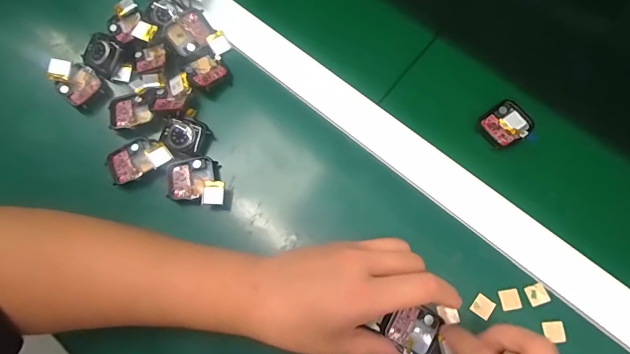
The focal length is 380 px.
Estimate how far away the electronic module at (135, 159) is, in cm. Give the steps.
Edges: (111, 177), (166, 146)
Real span: about 5.8 cm
Span in the image = sqrt((166 - 111)^2 + (177 - 146)^2) = 63 px
Depth = focal length * real span / span in the image = 380 * 5.8 / 63 = 35.0 cm
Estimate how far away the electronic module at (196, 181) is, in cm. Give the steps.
Edges: (168, 182), (225, 183)
Real span: about 5.1 cm
Span in the image = sqrt((225 - 168)^2 + (183 - 182)^2) = 57 px
Depth = focal length * real span / span in the image = 380 * 5.1 / 57 = 34.0 cm
